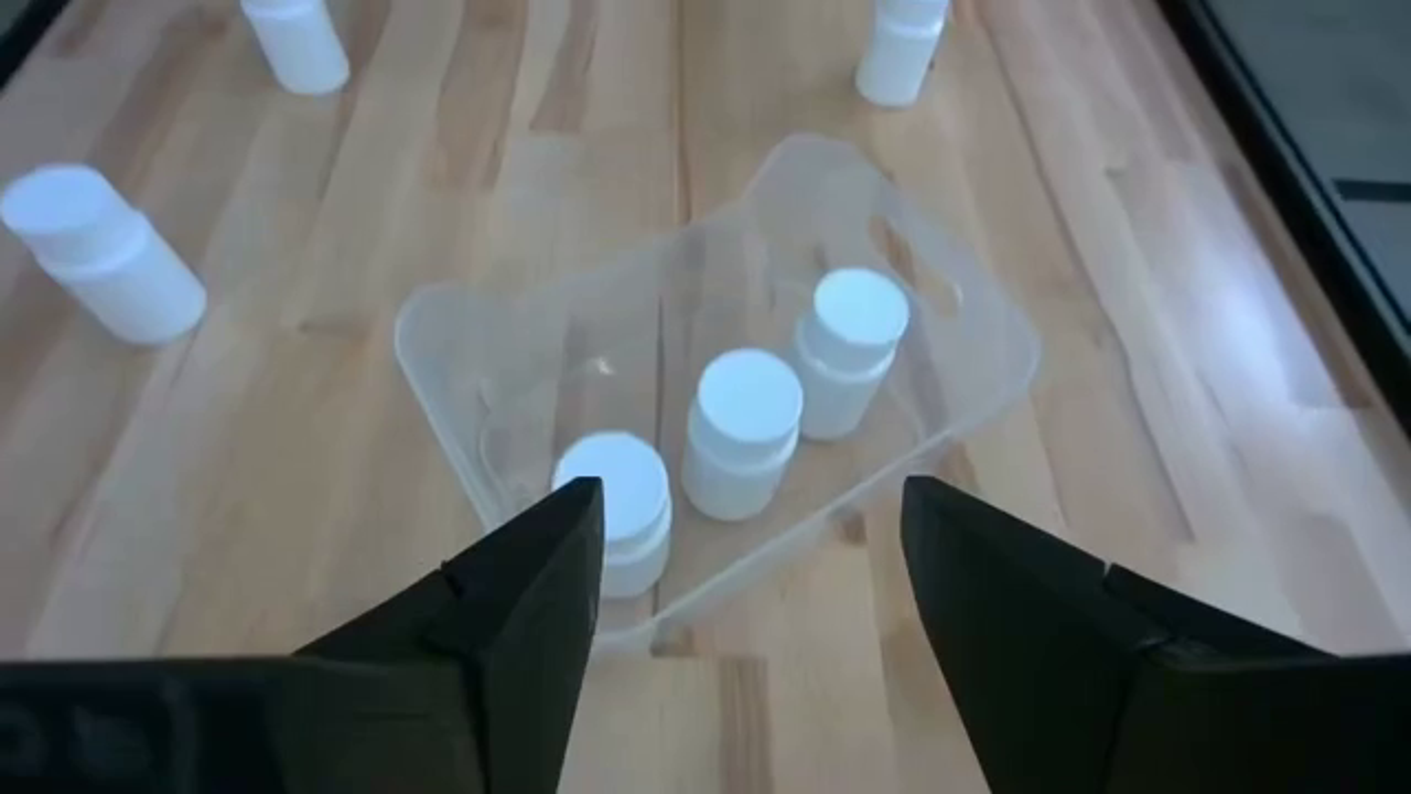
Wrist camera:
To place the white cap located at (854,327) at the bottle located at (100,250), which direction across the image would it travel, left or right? left
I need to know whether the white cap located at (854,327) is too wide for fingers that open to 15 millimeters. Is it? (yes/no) Yes
